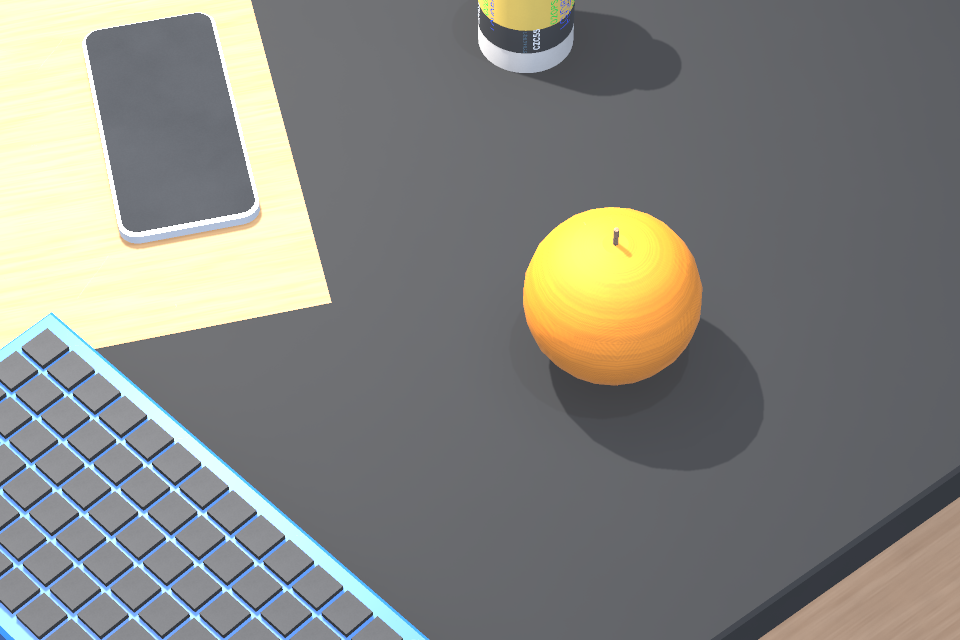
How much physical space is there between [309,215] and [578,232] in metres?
0.169

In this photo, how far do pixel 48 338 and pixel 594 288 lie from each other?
26.5cm

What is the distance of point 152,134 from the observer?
4.193ft

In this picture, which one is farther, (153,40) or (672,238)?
(153,40)

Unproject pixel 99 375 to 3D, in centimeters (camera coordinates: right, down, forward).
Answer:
(-17.9, 2.6, 117.3)

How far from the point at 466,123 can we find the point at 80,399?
261mm

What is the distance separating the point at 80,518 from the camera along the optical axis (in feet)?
3.687

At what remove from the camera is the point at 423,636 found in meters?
1.090

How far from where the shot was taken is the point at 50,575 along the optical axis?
1105mm

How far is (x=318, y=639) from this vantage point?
108.5cm

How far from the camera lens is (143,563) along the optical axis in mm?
1110

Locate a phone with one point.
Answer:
[169, 128]

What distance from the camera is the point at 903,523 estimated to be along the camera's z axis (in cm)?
115.7

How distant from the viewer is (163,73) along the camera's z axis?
1.304 meters

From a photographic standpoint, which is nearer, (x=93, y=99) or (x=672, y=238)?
(x=672, y=238)

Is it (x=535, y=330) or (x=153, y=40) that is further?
(x=153, y=40)

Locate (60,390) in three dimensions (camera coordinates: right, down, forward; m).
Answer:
(-0.197, 0.033, 1.168)

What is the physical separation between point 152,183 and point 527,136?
19.4 cm
